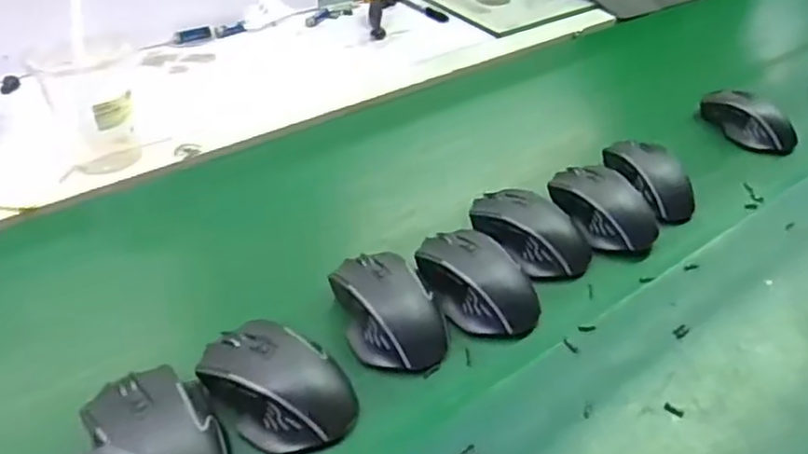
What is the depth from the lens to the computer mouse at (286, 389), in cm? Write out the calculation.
Opposite edges: (236, 328), (324, 448)
True span across the line of sight ≈ 10.2 cm
Span in pixels = √((324 − 236)² + (448 − 328)²) = 149 px
Focal length ≈ 700 px
Depth = focal length × true span ÷ span in pixels = 700 × 10.2 ÷ 149 = 47.9 cm
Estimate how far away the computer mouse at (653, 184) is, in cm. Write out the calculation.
Opposite edges: (616, 142), (690, 218)
True span across the line of sight ≈ 10.7 cm
Span in pixels = √((690 − 616)² + (218 − 142)²) = 106 px
Depth = focal length × true span ÷ span in pixels = 700 × 10.7 ÷ 106 = 70.7 cm
